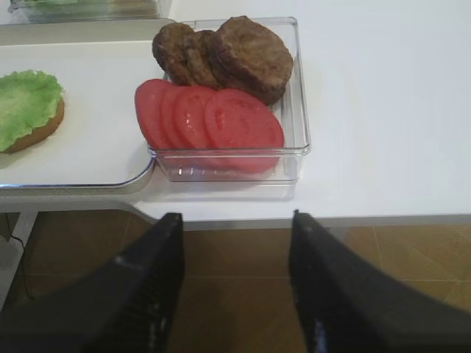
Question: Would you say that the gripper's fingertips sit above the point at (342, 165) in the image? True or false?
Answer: false

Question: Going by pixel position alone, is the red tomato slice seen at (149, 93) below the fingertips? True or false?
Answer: false

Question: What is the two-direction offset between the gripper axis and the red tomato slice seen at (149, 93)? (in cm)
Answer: 7.3 cm to the left; 1.2 cm up

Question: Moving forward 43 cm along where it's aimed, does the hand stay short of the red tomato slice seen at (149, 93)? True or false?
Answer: false

